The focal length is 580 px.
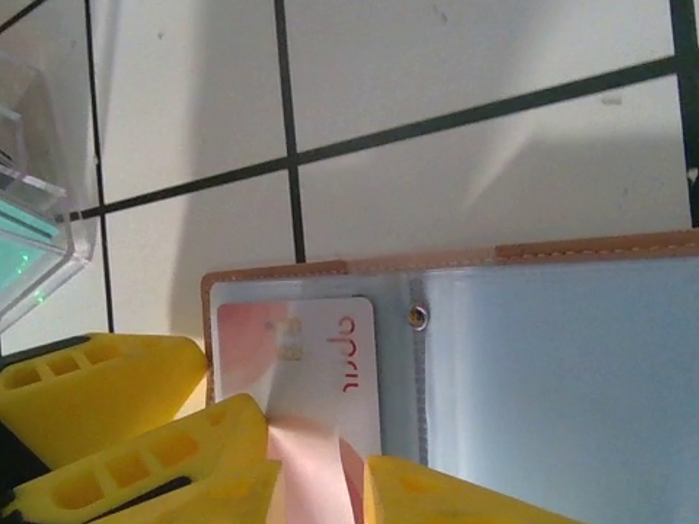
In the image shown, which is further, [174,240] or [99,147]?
[99,147]

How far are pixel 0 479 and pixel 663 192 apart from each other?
0.17 meters

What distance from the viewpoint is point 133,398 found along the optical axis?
17.0 cm

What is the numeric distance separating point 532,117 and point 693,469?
8.0 cm

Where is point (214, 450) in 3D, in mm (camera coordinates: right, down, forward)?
(-33, 47, 139)

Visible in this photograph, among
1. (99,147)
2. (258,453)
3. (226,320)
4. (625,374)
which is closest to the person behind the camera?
(625,374)

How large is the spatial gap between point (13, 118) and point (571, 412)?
233mm

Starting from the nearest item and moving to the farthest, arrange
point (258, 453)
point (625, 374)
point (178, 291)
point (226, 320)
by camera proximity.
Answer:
point (625, 374)
point (258, 453)
point (226, 320)
point (178, 291)

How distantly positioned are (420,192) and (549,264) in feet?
0.12

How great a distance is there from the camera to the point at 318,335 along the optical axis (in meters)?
0.16

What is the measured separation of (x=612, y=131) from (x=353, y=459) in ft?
0.32

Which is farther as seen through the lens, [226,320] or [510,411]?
[226,320]

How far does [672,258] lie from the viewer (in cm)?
11.6

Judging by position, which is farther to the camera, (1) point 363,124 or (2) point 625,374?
(1) point 363,124

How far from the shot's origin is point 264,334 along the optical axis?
6.51 inches

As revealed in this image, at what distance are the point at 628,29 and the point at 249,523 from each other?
0.388 ft

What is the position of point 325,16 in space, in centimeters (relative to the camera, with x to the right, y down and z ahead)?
(-0.7, -6.9, 16.4)

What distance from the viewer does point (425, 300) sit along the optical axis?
5.74 inches

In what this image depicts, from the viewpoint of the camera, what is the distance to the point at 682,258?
11.5 cm

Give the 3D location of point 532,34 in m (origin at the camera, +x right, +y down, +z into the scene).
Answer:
(0.041, -0.051, 0.133)

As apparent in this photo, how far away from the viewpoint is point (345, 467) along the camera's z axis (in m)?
0.15

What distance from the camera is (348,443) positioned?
5.91 inches

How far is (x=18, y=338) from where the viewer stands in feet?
0.88
